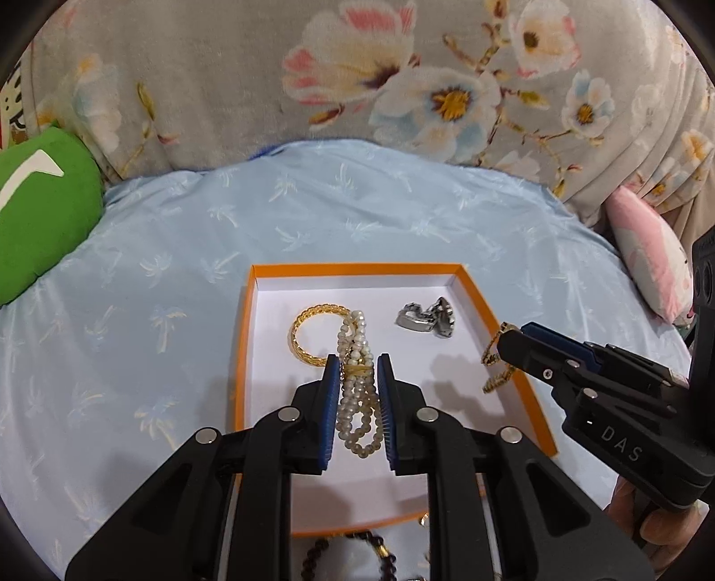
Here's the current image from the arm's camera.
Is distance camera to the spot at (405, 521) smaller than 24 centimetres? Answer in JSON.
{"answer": true}

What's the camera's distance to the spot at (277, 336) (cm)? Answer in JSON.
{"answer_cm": 21.4}

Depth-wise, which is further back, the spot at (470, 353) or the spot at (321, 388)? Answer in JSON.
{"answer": "spot at (470, 353)"}

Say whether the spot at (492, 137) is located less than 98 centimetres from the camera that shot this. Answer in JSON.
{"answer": true}

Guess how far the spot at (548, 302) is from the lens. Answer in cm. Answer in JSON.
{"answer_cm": 29.1}

